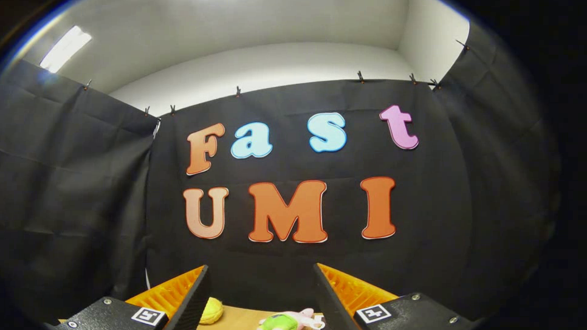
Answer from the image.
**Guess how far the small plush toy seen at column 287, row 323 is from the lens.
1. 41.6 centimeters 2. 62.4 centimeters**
1.

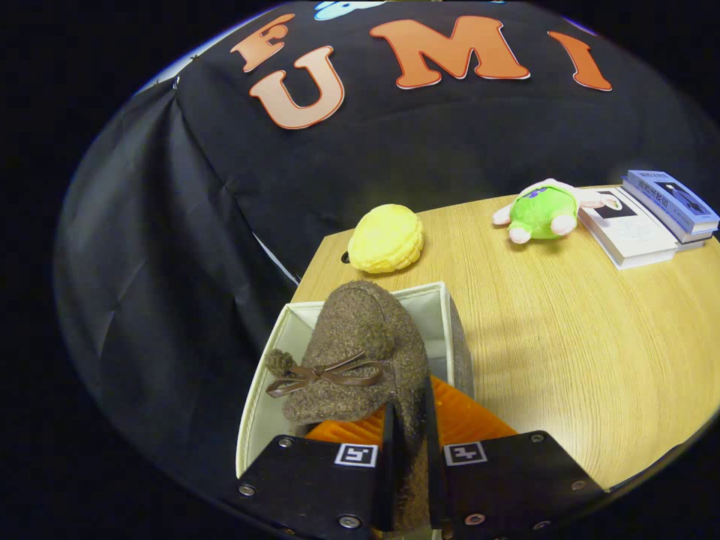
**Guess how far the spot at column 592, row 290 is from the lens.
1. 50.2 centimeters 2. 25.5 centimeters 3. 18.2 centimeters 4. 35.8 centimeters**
2.

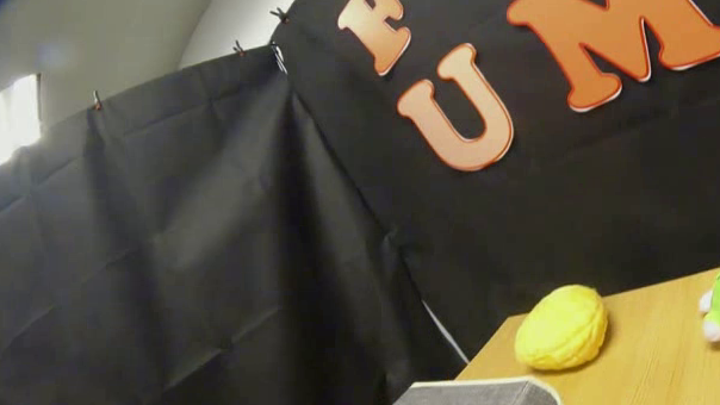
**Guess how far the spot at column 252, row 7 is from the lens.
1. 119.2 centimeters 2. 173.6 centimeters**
2.

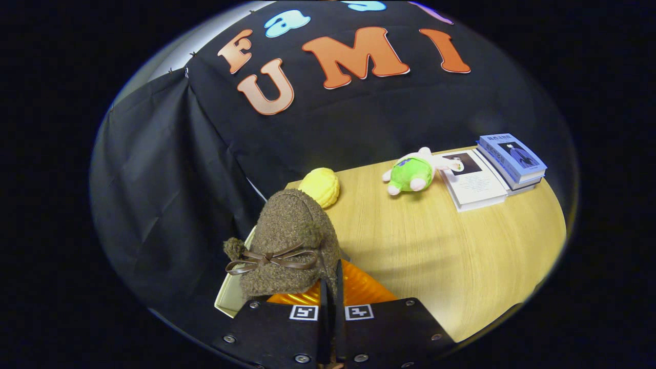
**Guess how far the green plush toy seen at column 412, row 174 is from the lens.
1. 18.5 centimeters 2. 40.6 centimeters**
2.

